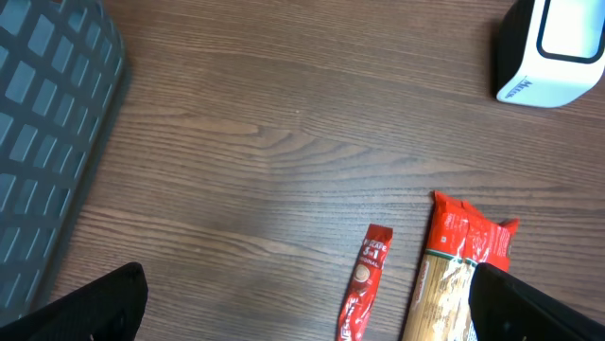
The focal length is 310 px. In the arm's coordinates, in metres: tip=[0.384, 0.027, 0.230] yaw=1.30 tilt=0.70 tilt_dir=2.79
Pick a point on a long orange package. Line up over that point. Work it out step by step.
Long orange package: pixel (354, 317)
Going straight down, the gripper lands at: (288, 258)
Gap right in the image ≈ 0.067 m
Gap up in the image ≈ -0.057 m
Image right, in the arm's axes = (cos(yaw), sin(yaw)) = (cos(1.30), sin(1.30)) = (0.267, 0.964)
Image up, in the arm's axes = (-sin(yaw), cos(yaw)) = (-0.964, 0.267)
Move = gap right × image right + gap up × image up = 0.067 × (0.267, 0.964) + (-0.057) × (-0.964, 0.267) = (0.073, 0.049) m
Goal = tip + move = (0.384, 0.027) + (0.073, 0.049) = (0.457, 0.076) m
Length of the move = √(0.073² + 0.049²) = 0.088 m
Lined up already (within 0.02 m)? 0.088 ≥ 0.02, so no
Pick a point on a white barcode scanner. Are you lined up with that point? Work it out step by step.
White barcode scanner: pixel (551, 61)
Going straight down, the gripper lands at: (288, 258)
Gap right in the image ≈ 0.272 m
Gap up in the image ≈ 0.203 m
Image right, in the arm's axes = (cos(yaw), sin(yaw)) = (cos(1.30), sin(1.30)) = (0.267, 0.964)
Image up, in the arm's axes = (-sin(yaw), cos(yaw)) = (-0.964, 0.267)
Move = gap right × image right + gap up × image up = 0.272 × (0.267, 0.964) + 0.203 × (-0.964, 0.267) = (-0.123, 0.316) m
Goal = tip + move = (0.384, 0.027) + (-0.123, 0.316) = (0.261, 0.343) m
Length of the move = √((-0.123)² + 0.316²) = 0.339 m
Lined up (within 0.02 m)? 0.339 ≥ 0.02, so no
